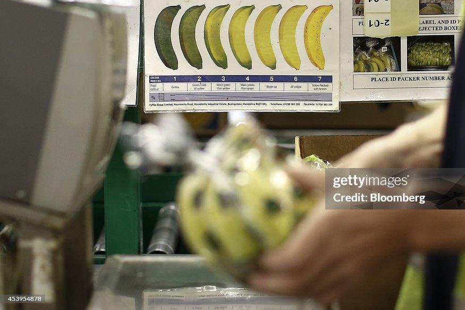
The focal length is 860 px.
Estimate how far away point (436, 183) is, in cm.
114.8
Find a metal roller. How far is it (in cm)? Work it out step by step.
Position in the image: (165, 231)
Opposite edges: (160, 252), (172, 202)
Size in the image = sqrt((172 - 160)**2 + (252 - 202)**2) = 51 px
True size ~ 12.0 cm
Distance = focal length * true size / size in the image = 860 * 12.0 / 51 = 202.4 cm
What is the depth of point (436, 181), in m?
1.152
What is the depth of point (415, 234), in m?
1.086
